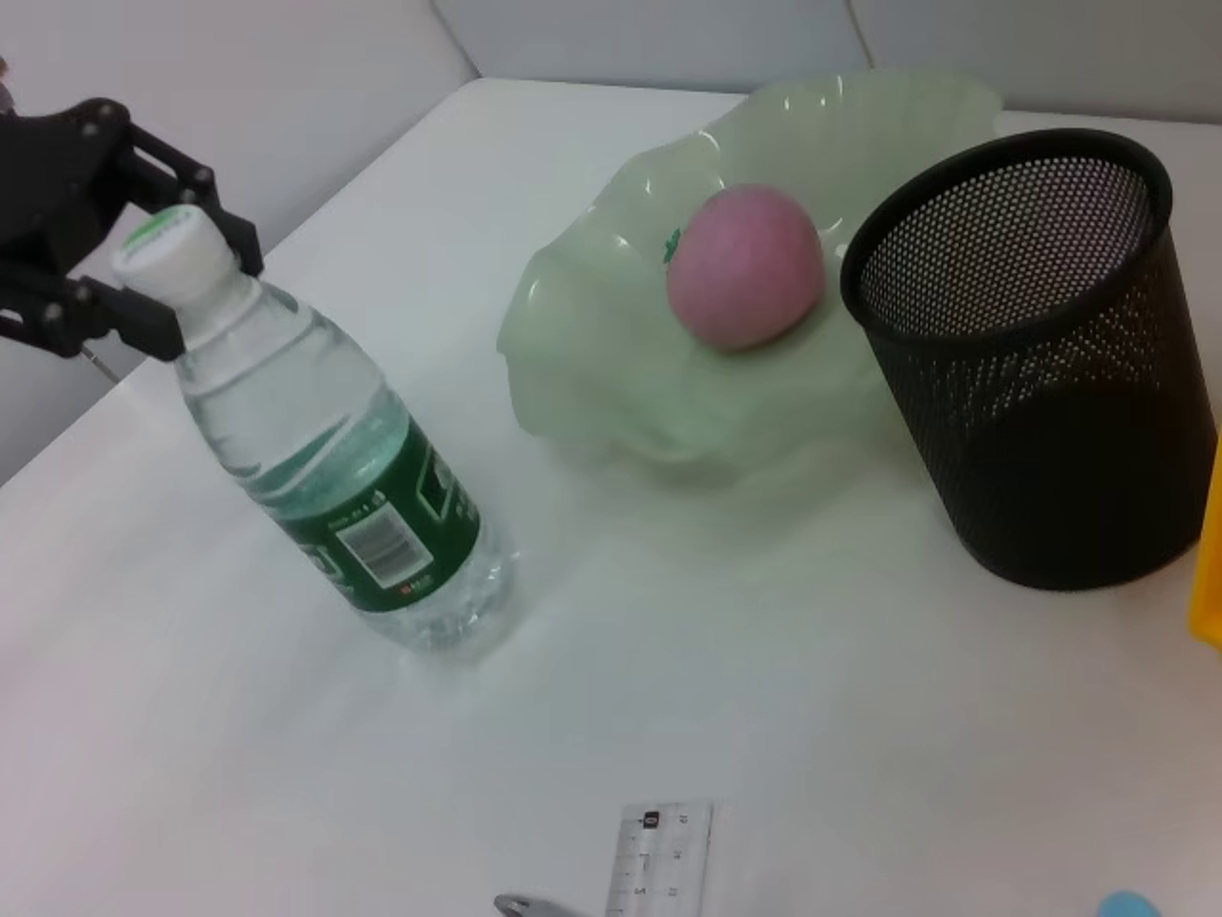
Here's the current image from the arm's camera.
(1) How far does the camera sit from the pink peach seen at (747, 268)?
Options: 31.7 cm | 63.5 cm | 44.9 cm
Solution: 44.9 cm
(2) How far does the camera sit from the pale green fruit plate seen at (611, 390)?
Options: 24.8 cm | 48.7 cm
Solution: 48.7 cm
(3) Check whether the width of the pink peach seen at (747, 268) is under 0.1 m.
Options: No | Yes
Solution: Yes
